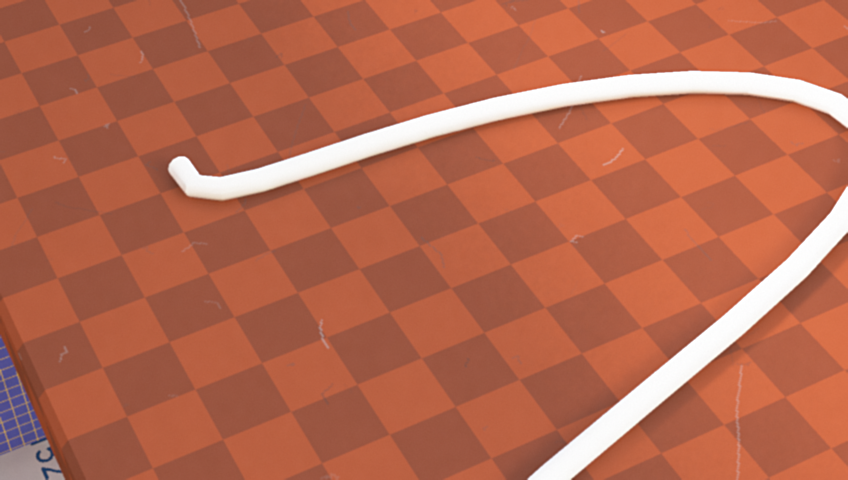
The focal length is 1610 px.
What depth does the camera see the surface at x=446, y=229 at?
413 mm
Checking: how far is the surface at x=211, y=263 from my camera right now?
407 mm
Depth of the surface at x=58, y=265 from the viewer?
408 mm
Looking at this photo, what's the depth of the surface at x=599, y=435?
357 mm
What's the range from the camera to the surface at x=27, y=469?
1263 mm
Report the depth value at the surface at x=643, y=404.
363 mm
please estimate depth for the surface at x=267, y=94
454 mm
